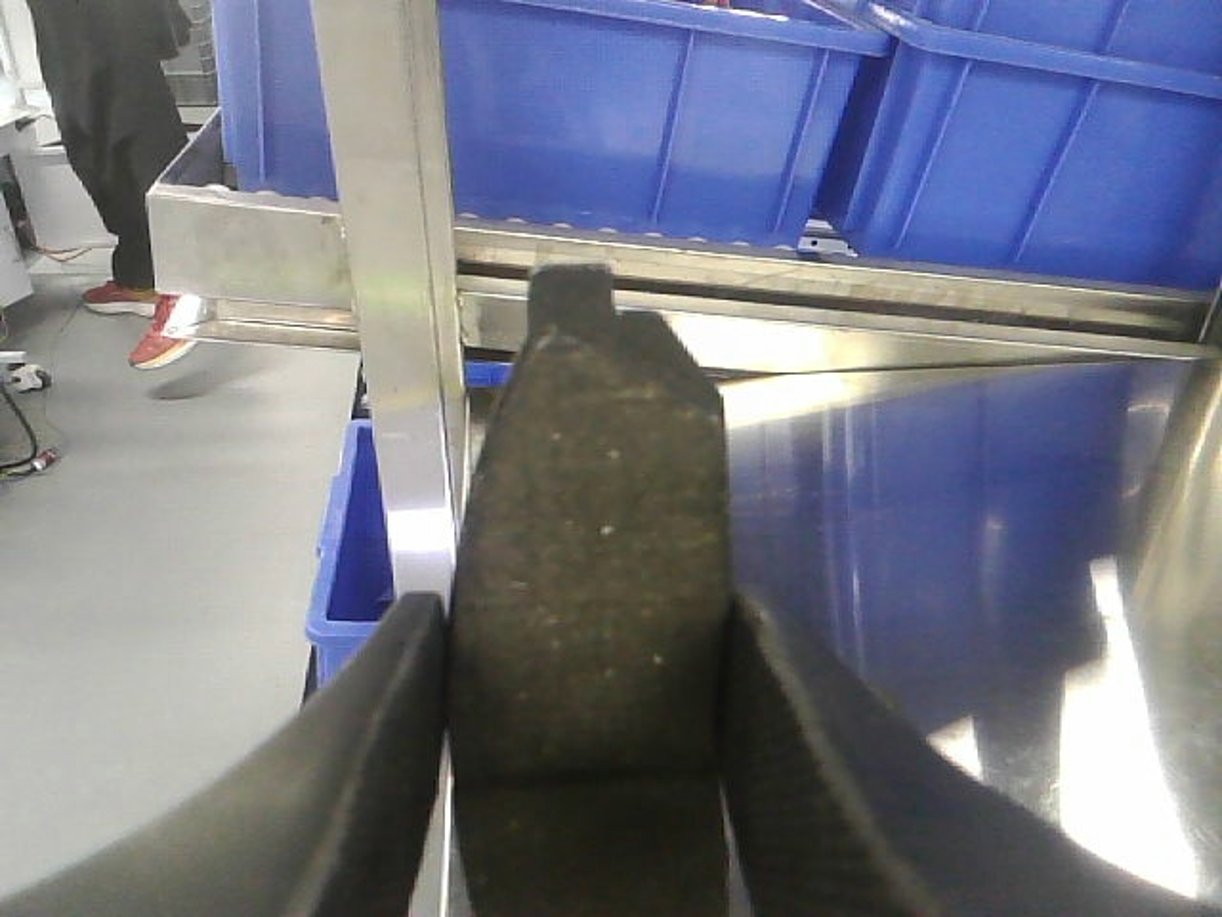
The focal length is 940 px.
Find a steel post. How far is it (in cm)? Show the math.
Position in the image: (392, 287)
Edge pixels: (354, 303), (454, 294)
Size in the image = √((454 − 354)² + (303 − 294)²) = 100 px
Real size ≈ 6.2 cm
Distance from the camera = focal length × real size / size in the image = 940 × 6.2 / 100 = 58.3 cm
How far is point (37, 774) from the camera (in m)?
1.267
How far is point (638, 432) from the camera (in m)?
0.106
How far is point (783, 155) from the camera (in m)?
0.722
